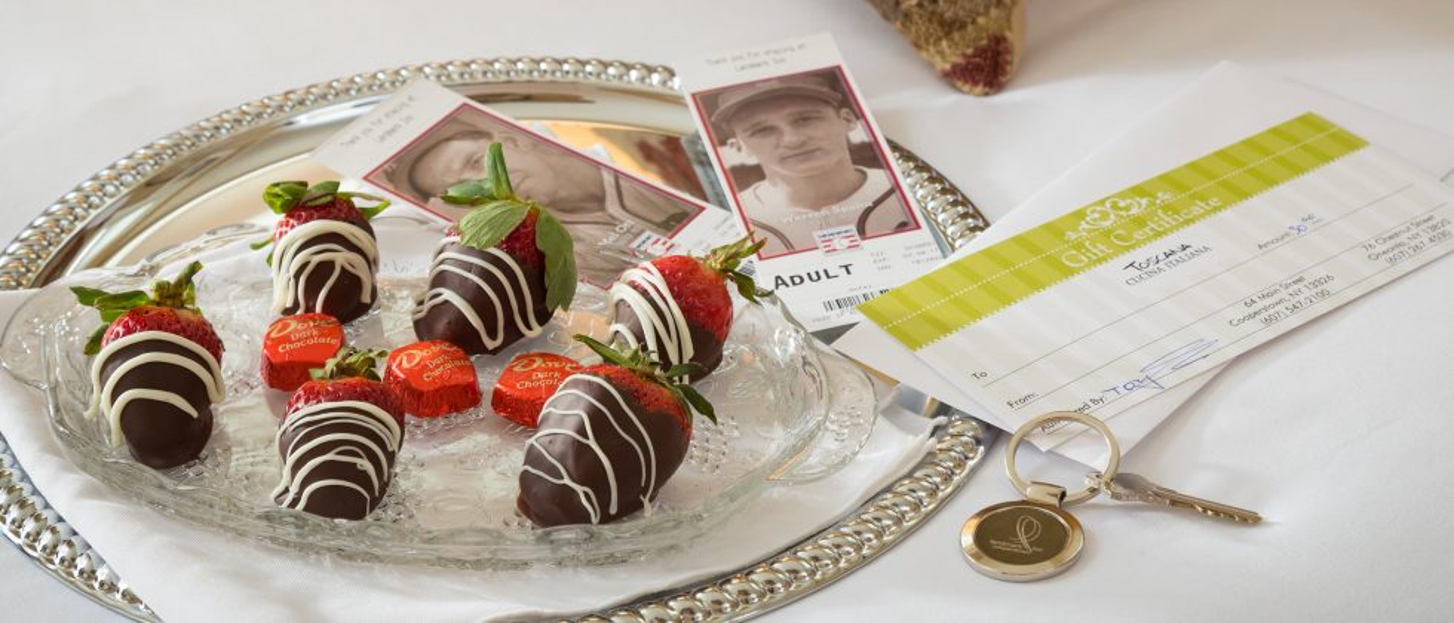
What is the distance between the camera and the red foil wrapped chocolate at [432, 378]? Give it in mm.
599 millimeters from the camera.

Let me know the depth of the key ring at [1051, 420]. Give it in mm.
The key ring at [1051, 420] sits about 606 millimeters away.

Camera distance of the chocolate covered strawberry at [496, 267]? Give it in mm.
611 millimeters or so.

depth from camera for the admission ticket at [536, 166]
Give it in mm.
Roughly 722 millimeters.

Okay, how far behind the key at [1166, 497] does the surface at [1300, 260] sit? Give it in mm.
Just about 89 millimeters.

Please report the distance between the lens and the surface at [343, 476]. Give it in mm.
About 557 millimeters from the camera.

